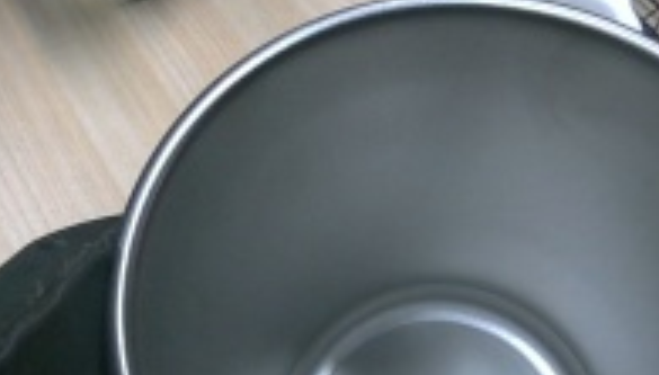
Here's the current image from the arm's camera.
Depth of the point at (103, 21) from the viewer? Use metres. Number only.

0.262

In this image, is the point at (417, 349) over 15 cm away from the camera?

no

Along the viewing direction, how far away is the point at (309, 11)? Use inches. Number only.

10.2

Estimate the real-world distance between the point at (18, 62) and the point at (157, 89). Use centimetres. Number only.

4.9

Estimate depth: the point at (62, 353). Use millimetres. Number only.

74

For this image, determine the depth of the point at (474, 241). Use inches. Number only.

4.4

